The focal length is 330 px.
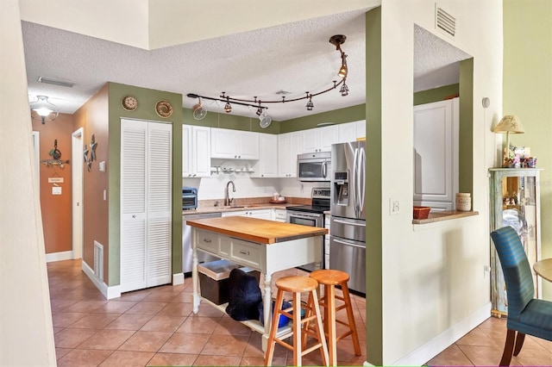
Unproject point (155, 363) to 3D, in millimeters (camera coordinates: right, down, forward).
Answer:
(-887, 1326, 2412)

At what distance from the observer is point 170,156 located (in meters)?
4.16

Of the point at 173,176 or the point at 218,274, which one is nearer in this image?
the point at 218,274

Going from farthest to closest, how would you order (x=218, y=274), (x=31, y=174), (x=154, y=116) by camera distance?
(x=154, y=116) > (x=218, y=274) > (x=31, y=174)

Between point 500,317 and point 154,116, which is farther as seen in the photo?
point 154,116

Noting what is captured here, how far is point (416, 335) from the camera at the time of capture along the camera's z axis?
237cm

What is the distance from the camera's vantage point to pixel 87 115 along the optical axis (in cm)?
454

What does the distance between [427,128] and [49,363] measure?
355 centimetres

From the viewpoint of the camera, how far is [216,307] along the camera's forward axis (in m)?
2.96

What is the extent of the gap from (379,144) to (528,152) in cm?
212

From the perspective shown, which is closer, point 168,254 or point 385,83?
point 385,83

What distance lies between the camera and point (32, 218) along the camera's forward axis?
6.22 feet

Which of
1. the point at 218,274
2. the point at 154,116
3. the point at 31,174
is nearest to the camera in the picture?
the point at 31,174

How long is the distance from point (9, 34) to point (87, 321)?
251 cm

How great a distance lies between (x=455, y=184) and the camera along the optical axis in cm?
311

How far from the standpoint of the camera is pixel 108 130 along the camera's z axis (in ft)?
12.2

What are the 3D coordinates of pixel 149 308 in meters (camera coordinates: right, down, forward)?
(-1.32, 1.31, 3.42)

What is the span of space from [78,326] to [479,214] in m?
3.85

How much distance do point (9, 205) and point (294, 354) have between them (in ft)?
6.30

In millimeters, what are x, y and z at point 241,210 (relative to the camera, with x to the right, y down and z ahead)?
(-517, 412, 4961)

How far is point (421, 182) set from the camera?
3.38m

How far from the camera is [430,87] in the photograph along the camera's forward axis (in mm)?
3934

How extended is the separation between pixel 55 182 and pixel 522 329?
6.15 m
